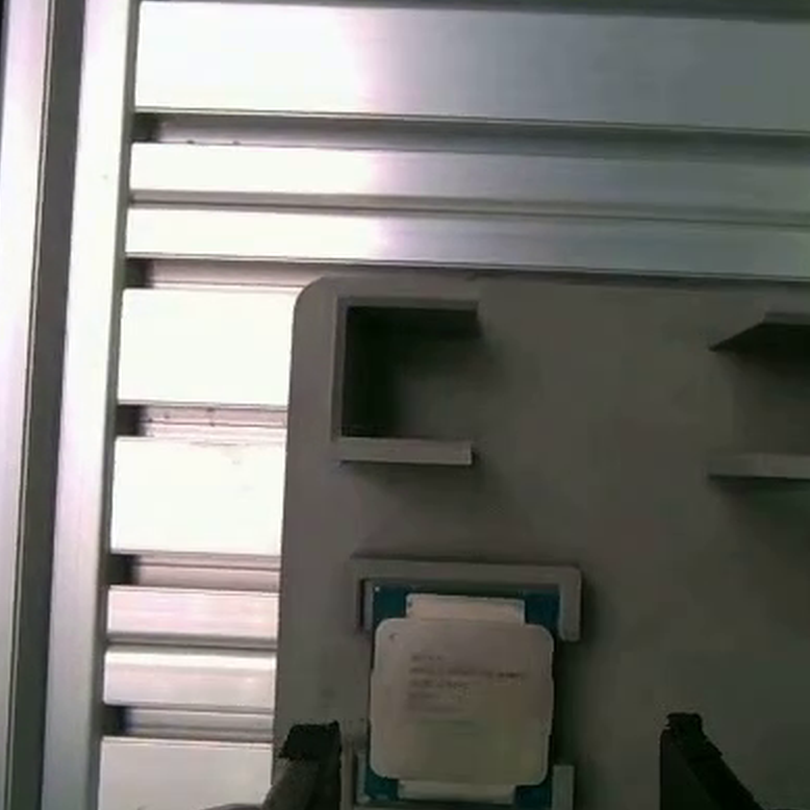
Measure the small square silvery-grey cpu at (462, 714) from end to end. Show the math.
Real span ≈ 4.9 cm
Endpoints: (462, 600), (462, 798)
Span in the image = 798 − 600 = 198 px
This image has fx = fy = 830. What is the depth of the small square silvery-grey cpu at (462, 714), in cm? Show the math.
Depth = focal length × real span ÷ span in the image = 830 × 4.9 ÷ 198 = 20.5 cm
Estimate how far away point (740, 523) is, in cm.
21.2
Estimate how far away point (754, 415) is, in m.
0.213
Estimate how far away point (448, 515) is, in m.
0.213
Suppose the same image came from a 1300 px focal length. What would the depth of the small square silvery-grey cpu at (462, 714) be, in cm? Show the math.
Depth = focal length × real span ÷ span in the image = 1300 × 4.9 ÷ 198 = 32.2 cm
